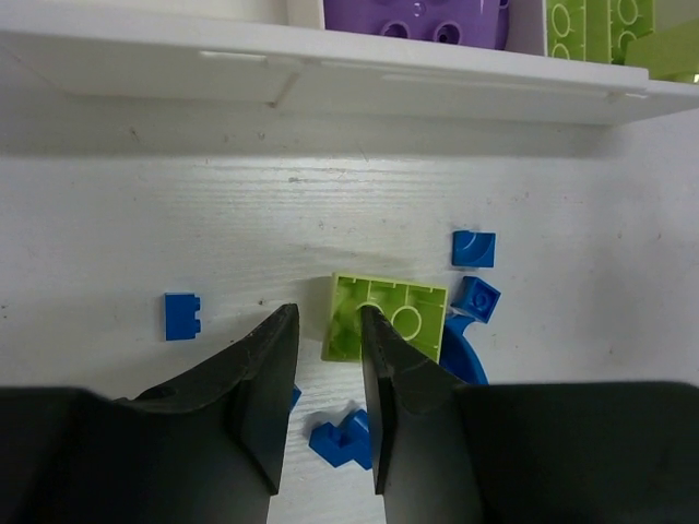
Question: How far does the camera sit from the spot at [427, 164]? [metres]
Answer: 0.186 m.

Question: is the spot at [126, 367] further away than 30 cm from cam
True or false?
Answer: False.

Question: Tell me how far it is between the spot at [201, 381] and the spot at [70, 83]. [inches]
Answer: 4.1 in.

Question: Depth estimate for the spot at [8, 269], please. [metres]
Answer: 0.133 m.

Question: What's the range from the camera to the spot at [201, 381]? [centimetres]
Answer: 8.1 cm.

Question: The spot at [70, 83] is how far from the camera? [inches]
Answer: 4.9 in.

